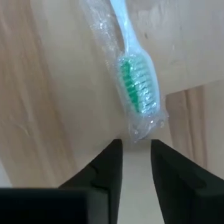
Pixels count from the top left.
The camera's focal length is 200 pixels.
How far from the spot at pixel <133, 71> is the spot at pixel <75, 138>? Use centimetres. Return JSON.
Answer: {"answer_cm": 4.3}
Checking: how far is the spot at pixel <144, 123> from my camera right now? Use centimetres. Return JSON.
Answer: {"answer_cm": 10.2}
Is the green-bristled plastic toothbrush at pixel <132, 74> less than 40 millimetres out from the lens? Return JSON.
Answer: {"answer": false}
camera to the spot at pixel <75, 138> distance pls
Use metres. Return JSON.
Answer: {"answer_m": 0.100}
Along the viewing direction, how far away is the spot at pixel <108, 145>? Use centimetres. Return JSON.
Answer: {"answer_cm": 9.7}
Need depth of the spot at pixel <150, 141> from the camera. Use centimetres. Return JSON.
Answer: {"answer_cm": 10.6}
